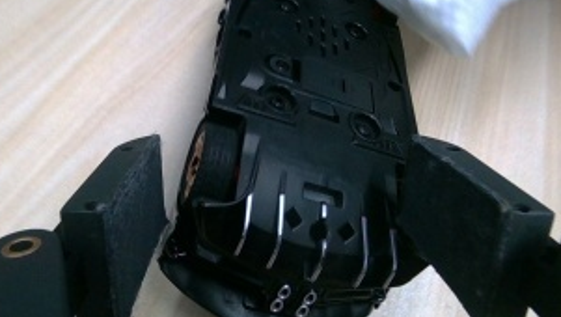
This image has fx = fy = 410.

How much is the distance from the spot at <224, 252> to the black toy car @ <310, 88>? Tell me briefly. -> Estimated: 0.046 m.
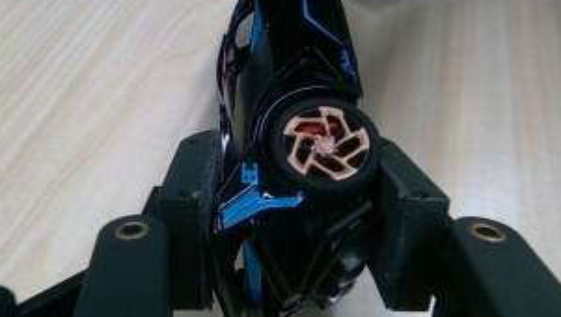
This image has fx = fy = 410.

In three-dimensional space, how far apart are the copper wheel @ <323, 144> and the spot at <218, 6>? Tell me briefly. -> Roughly 0.145 m.
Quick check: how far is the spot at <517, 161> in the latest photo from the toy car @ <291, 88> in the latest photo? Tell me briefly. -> Just about 0.107 m.
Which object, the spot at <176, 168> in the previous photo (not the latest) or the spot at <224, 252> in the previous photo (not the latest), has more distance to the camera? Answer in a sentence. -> That's the spot at <176, 168> in the previous photo (not the latest).
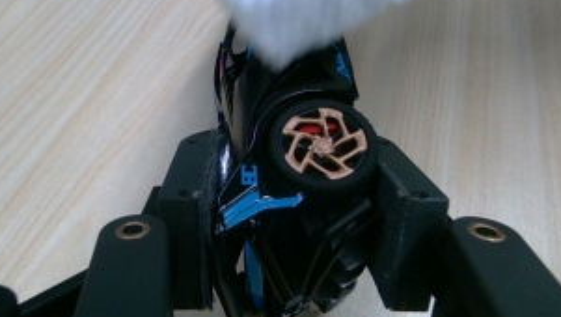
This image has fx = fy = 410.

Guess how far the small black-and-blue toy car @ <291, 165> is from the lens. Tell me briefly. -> Depth: 0.076 m.
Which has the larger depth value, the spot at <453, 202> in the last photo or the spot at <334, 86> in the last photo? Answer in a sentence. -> I'd go with the spot at <453, 202> in the last photo.
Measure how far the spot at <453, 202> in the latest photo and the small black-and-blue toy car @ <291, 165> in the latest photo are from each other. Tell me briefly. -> Approximately 0.096 m.
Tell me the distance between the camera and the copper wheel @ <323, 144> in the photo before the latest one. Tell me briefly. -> It's roughly 0.083 m from the lens.
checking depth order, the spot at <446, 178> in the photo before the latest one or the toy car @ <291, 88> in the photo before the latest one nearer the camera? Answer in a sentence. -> The toy car @ <291, 88> in the photo before the latest one is the nearer one.
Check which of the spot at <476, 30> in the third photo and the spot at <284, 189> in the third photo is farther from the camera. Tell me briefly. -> The spot at <476, 30> in the third photo, by depth.
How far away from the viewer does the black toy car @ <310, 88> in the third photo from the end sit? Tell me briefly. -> Estimated at 0.104 m.
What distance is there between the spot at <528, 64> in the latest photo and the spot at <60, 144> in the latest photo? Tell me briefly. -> Estimated: 0.207 m.
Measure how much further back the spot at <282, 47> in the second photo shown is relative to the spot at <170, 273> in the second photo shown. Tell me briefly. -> Just about 0.027 m.
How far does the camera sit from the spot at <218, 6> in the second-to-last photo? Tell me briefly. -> 0.201 m or so.
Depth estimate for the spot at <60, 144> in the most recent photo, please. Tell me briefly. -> Close to 0.157 m.
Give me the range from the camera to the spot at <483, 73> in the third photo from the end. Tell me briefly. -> The depth is 0.184 m.
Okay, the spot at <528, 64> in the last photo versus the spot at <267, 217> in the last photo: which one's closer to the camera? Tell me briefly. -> The spot at <267, 217> in the last photo, it seems.
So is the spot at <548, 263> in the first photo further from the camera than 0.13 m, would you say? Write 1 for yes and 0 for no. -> 0
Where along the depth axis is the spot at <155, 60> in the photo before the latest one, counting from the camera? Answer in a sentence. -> The spot at <155, 60> in the photo before the latest one sits about 0.181 m away.
